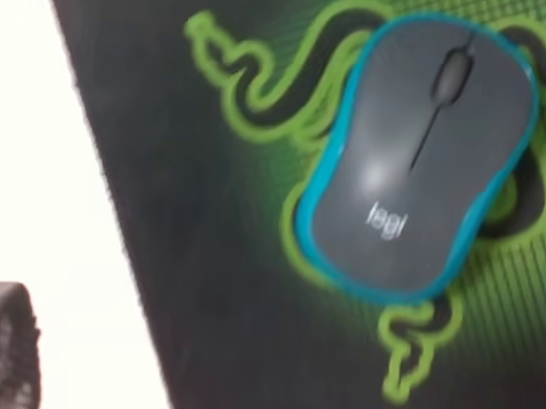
### What's the biggest dimension of the mouse, in mm?
About 91 millimetres

### What's the actual width across the mouse, in mm?
About 55 millimetres

### Tell me the distance between the camera and the mouse. In mm, please.
About 236 millimetres

